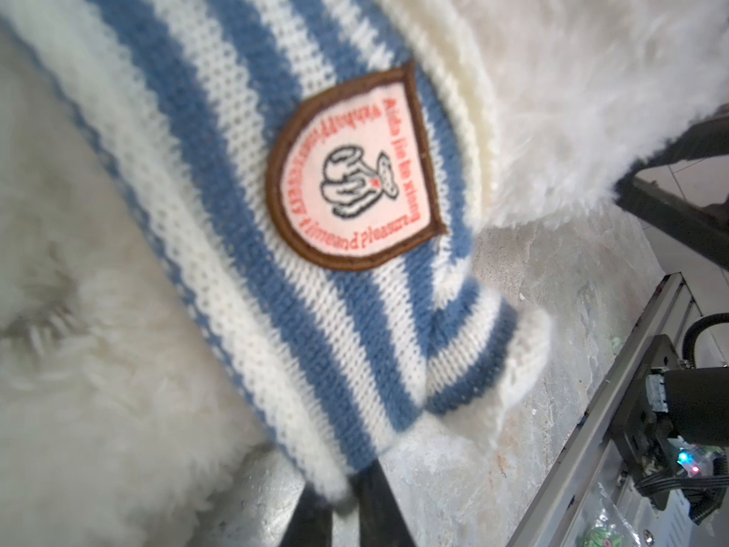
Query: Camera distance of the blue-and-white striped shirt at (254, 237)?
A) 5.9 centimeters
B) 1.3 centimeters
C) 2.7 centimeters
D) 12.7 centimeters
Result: A
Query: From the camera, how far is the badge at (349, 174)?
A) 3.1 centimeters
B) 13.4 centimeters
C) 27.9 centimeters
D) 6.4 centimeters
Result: D
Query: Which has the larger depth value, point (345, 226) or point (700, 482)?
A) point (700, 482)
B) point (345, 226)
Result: A
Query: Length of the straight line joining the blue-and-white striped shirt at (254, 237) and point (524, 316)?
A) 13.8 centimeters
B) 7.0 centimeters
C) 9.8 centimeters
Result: B
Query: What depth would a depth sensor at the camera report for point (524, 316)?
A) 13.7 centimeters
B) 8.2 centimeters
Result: B
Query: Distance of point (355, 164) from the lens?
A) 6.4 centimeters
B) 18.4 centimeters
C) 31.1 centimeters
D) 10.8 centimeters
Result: A
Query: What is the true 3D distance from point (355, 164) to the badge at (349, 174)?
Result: 0.2 centimeters.
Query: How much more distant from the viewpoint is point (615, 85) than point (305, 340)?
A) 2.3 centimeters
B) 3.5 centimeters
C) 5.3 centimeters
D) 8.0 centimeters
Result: B
